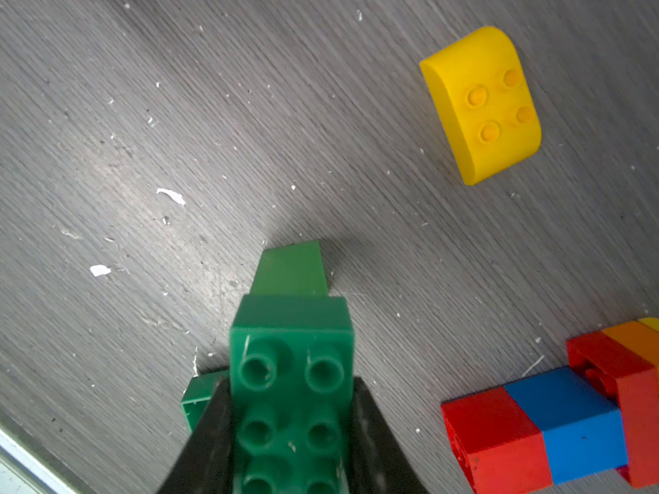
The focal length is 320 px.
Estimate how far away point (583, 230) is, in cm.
16.8
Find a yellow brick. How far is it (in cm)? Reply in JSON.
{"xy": [475, 73], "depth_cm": 13.8}
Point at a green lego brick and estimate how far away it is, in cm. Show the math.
Position in the image: (290, 369)
Endpoints: (231, 393), (352, 395)
Size in pixels = √((352 - 231)² + (395 - 393)²) = 121 px
Real size ≈ 3.0 cm
Distance from the camera = focal length × real size / size in pixels = 320 × 3.0 / 121 = 7.9 cm
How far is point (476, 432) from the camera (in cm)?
16.5
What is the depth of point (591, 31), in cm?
15.1
